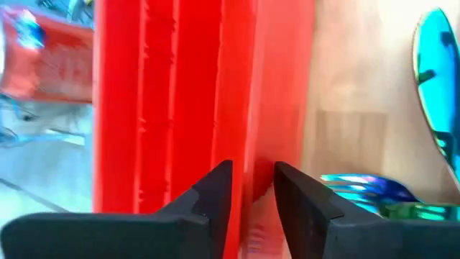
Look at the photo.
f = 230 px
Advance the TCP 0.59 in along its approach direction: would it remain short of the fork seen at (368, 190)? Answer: Yes.
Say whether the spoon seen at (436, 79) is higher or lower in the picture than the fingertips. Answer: Higher.
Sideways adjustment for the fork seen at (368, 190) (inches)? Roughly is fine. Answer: 3 right
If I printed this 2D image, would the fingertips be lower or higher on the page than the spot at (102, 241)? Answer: Higher.
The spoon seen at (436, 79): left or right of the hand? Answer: right
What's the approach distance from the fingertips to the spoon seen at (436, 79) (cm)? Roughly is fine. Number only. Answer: 2
